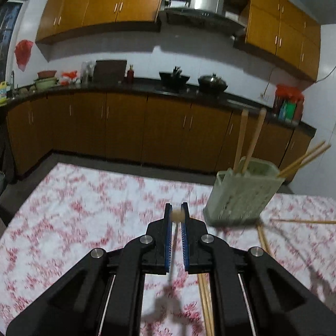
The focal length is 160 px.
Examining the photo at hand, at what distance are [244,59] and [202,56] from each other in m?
0.557

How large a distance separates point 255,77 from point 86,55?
2224mm

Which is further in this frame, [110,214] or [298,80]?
[298,80]

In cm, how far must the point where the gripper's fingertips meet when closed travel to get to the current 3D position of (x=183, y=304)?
18.1

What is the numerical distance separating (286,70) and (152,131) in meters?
2.001

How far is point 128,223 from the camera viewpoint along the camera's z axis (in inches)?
11.97

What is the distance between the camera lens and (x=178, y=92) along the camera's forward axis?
4.296ft

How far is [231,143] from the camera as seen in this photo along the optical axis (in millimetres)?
1474

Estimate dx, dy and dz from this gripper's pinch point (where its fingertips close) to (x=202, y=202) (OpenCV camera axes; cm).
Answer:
(7.9, 5.2, 25.8)

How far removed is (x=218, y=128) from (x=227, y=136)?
0.437 ft

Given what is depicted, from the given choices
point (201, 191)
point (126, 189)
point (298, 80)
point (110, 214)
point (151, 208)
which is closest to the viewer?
point (110, 214)

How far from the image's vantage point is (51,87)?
4.383ft

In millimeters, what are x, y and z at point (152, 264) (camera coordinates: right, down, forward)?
(-8, 46, 66)

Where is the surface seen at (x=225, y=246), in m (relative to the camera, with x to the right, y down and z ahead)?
(0.029, 0.041, 0.072)

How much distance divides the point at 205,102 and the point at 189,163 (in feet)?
2.086

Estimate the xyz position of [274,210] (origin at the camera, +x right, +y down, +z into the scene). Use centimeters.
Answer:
(31.8, 12.8, 39.2)

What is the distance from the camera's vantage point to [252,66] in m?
1.511

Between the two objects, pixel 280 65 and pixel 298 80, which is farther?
pixel 298 80

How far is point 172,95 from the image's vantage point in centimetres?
127.4

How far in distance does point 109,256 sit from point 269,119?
1712mm

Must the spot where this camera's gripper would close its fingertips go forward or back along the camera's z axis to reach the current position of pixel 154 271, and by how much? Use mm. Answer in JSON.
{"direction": "back", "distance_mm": 64}

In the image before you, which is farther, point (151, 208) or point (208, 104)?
point (208, 104)

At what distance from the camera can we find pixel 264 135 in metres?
1.400

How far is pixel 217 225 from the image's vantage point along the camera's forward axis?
329 millimetres

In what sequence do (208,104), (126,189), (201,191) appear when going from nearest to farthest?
(126,189)
(201,191)
(208,104)

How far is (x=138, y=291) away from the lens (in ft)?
0.162

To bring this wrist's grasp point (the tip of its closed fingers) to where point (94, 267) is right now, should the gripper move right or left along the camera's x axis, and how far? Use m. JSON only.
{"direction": "left", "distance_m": 0.042}
